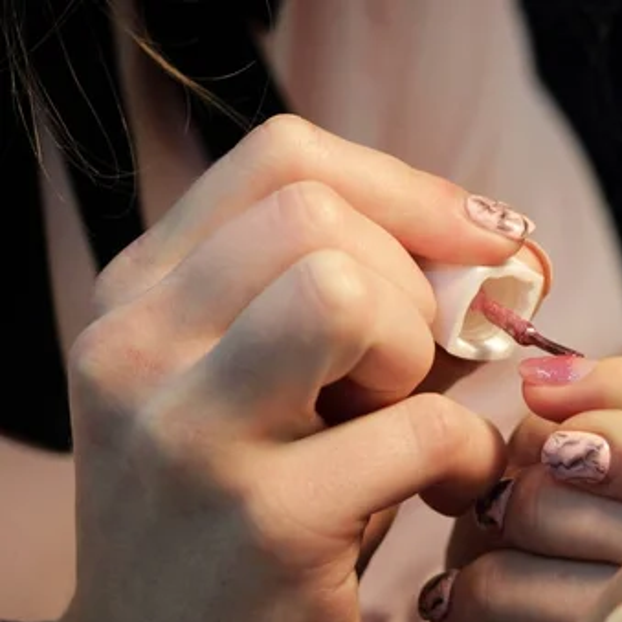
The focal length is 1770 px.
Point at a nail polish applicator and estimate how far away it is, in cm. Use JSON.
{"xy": [488, 311], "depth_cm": 32.3}
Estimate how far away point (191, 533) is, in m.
0.30
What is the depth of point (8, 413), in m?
0.39
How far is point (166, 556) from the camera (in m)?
0.31
